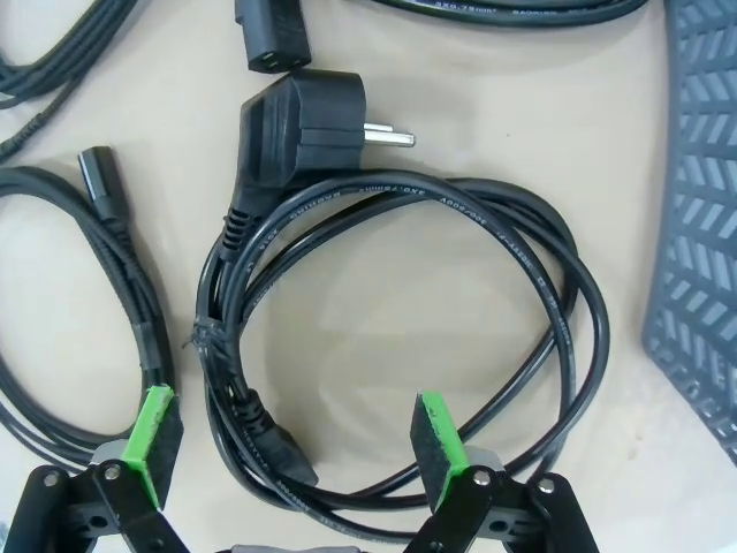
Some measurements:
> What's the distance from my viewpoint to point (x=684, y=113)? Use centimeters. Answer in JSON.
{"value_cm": 12.4}
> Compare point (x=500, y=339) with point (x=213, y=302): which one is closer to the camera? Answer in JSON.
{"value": "point (x=213, y=302)"}
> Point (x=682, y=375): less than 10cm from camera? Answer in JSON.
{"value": false}
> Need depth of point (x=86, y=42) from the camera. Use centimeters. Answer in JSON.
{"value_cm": 11.7}
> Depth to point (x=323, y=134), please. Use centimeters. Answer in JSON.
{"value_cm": 11.2}
